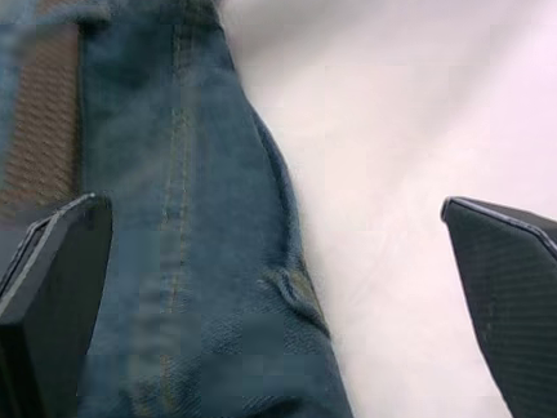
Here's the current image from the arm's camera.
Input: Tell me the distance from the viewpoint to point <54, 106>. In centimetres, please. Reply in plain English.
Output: Measured from the camera, point <54, 106> is 22.1 centimetres away.
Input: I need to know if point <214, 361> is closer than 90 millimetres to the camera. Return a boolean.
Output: false
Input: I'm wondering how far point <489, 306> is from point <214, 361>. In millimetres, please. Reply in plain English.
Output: The distance of point <214, 361> from point <489, 306> is about 73 millimetres.
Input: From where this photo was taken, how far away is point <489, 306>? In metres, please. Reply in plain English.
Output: In this image, the depth of point <489, 306> is roughly 0.089 metres.
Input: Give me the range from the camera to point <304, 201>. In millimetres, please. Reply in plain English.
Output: Relative to the camera, point <304, 201> sits at a depth of 177 millimetres.
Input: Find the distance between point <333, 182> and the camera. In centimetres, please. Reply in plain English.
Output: From the viewpoint of this photo, point <333, 182> is 18.1 centimetres away.
